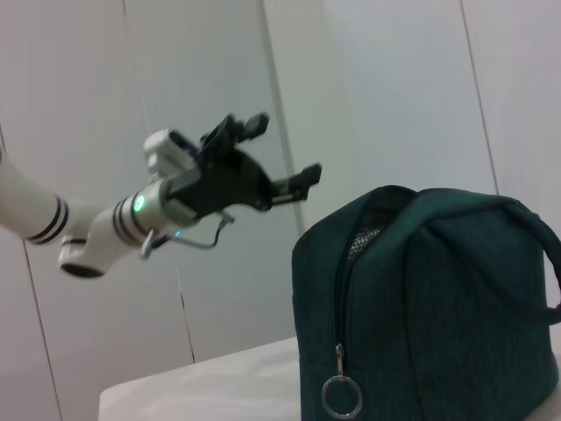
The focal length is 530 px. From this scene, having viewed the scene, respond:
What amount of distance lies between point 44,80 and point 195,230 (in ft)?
1.81

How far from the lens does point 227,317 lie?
149.4 centimetres

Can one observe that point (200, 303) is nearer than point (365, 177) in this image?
No

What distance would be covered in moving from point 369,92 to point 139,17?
2.490ft

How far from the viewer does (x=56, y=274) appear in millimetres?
1405

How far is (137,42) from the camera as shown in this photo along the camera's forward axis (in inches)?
56.77

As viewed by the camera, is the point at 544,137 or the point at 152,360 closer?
the point at 544,137

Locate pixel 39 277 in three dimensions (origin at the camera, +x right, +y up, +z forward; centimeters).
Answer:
(-64.3, -17.0, 139.7)

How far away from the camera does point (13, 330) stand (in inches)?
54.59

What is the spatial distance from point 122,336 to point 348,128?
83.3 cm

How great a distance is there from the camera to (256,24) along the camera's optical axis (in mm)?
1497

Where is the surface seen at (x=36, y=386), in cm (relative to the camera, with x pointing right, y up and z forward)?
(-65.5, -45.5, 140.3)

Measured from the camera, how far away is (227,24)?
4.876 feet

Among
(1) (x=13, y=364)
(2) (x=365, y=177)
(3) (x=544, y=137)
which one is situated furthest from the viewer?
(1) (x=13, y=364)

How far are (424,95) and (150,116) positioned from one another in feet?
2.73

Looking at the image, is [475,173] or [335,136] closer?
[475,173]

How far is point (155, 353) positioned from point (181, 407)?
83.3 cm

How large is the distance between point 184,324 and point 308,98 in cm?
70.0

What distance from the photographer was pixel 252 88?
4.920ft

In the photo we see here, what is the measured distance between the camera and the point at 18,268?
1.39m

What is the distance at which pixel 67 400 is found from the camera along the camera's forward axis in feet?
4.66

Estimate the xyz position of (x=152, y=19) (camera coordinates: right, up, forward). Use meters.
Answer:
(-0.364, 0.522, 1.449)

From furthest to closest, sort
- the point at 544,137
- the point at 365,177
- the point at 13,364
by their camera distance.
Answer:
the point at 13,364, the point at 365,177, the point at 544,137
